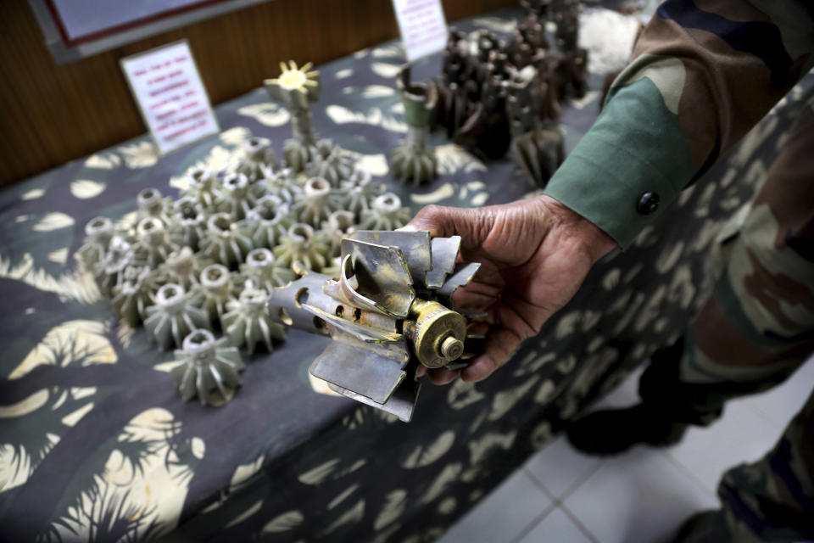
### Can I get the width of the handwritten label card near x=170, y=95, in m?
roughly 0.13 meters

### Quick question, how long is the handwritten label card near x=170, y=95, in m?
roughly 0.19 meters

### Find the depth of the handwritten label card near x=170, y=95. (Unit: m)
roughly 1.24 meters

